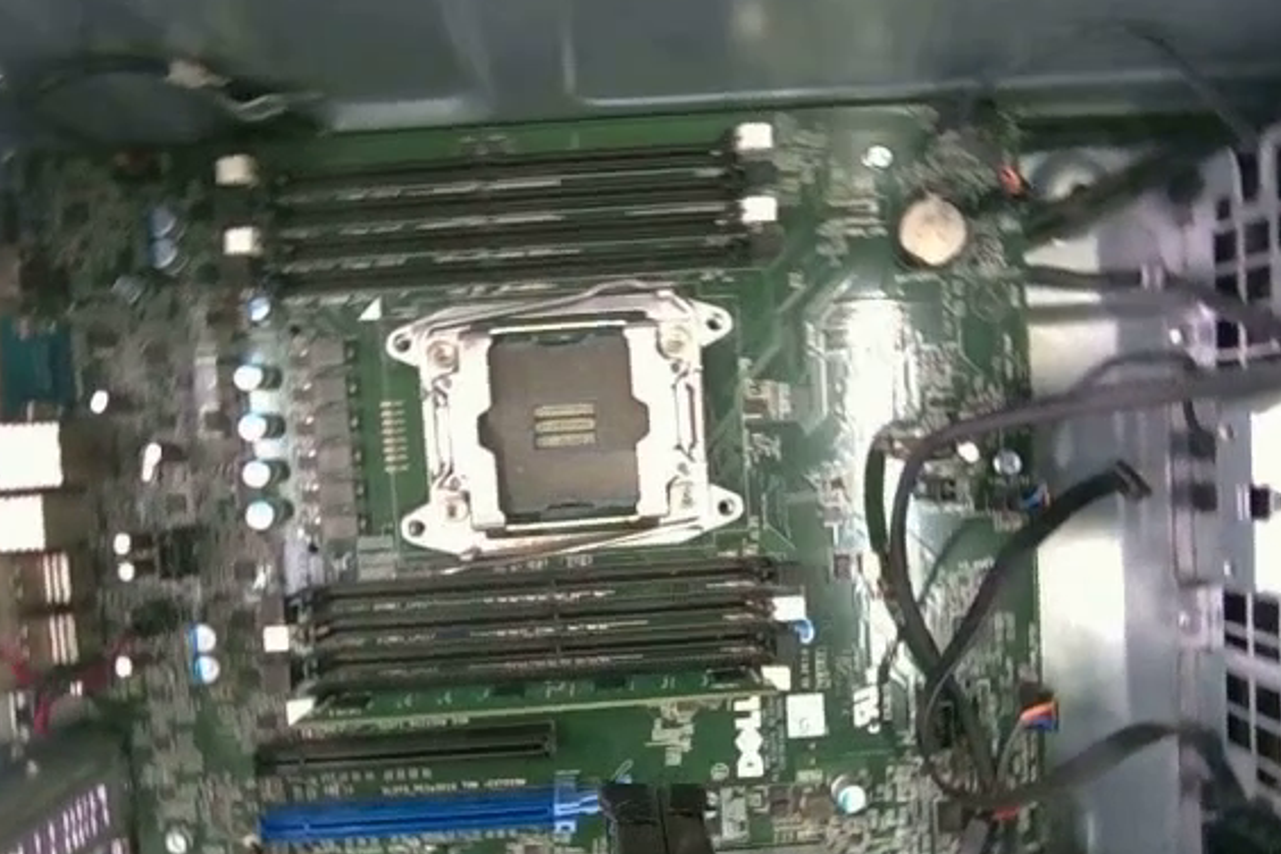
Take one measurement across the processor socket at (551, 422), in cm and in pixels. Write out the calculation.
Real size ≈ 8.3 cm
Edges: (426, 431), (703, 413)
Apparent size = √((703 - 426)² + (431 - 413)²) = 278 px
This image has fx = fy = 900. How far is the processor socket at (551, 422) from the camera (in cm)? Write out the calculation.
Distance from the camera = focal length × real size / apparent size = 900 × 8.3 / 278 = 26.9 cm
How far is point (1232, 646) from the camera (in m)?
0.284
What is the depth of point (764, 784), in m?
0.279
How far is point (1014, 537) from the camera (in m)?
0.272
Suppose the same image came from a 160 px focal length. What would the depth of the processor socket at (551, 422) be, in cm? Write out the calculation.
Distance from the camera = focal length × real size / apparent size = 160 × 8.3 / 278 = 4.8 cm
